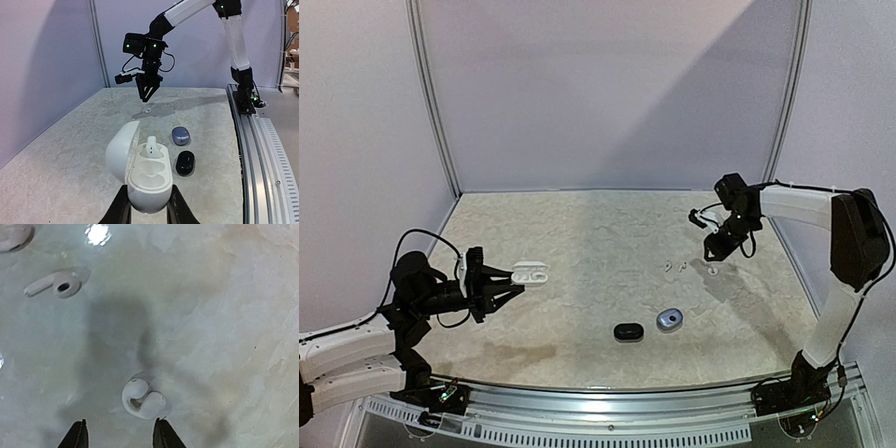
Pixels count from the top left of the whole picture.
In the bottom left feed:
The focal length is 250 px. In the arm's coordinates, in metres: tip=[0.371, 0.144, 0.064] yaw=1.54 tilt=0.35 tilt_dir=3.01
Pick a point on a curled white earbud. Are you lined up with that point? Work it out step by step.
Curled white earbud: pixel (142, 398)
Spot straight below the gripper: (115, 381)
Error right in the picture ≈ 0.016 m
Error up in the picture ≈ -0.014 m
Picture right, in the arm's axes = (cos(yaw), sin(yaw)) = (cos(1.54), sin(1.54)) = (0.031, 1.000)
Picture up, in the arm's axes = (-sin(yaw), cos(yaw)) = (-1.000, 0.031)
Move = error right * picture right + error up * picture up = 0.016 * (0.031, 1.000) + (-0.014) * (-1.000, 0.031) = (0.014, 0.016) m
Target = tip + move = (0.371, 0.144) + (0.014, 0.016) = (0.385, 0.160) m
Length of the move = sqrt(0.014^2 + 0.016^2) = 0.021 m
Lined up (within 0.02 m)? 0.021 >= 0.02, so no
